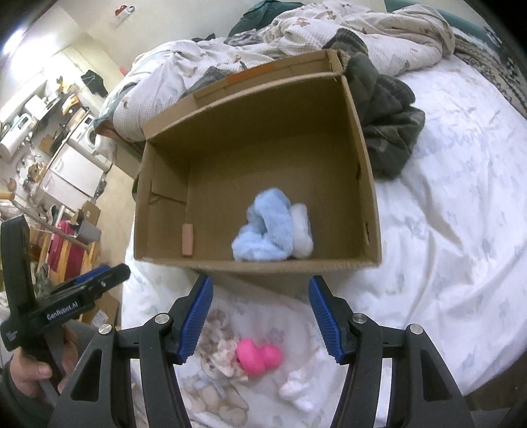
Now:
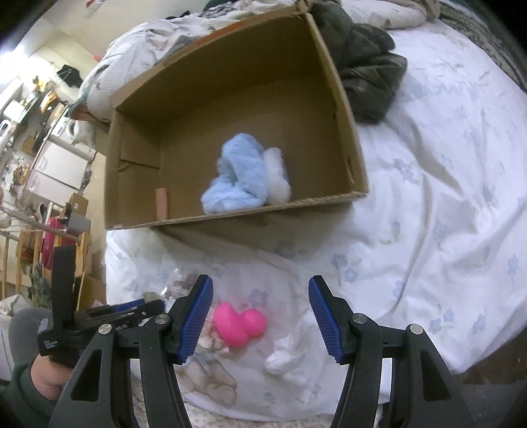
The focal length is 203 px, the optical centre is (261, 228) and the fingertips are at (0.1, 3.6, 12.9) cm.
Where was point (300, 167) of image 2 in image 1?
[322, 223]
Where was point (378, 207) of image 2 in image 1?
[387, 261]
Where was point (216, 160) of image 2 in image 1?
[246, 208]
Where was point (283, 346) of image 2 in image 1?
[296, 377]
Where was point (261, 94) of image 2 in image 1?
[290, 146]
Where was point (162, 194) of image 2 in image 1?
[188, 230]
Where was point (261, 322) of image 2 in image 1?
[278, 356]
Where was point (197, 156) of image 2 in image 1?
[225, 199]
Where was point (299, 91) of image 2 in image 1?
[326, 146]
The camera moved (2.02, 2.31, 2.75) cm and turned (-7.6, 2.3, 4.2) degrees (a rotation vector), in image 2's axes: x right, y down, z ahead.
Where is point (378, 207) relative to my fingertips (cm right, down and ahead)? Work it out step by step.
Match in image 1: (387, 261)
Lens distortion: too large to triangulate
Depth ≈ 18.1 cm
Right of the camera ≈ 11.9 cm
Down from the camera ≈ -2.1 cm
Offset = (right, down, depth) - fingertips = (11.9, -2.1, 18.1) - (0.1, 3.6, 12.9) = (11.8, -5.7, 5.2) cm
Between the fingers? no
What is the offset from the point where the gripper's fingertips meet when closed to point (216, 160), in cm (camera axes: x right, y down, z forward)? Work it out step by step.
Match in image 1: (246, 208)
Lens distortion: too large to triangulate
Depth ≈ 25.2 cm
Right of the camera ≈ -6.0 cm
Down from the camera ≈ -9.0 cm
Offset = (right, down, depth) - fingertips = (-6.0, -9.0, 25.2) - (0.1, 3.6, 12.9) = (-6.1, -12.6, 12.3) cm
Between the fingers? no
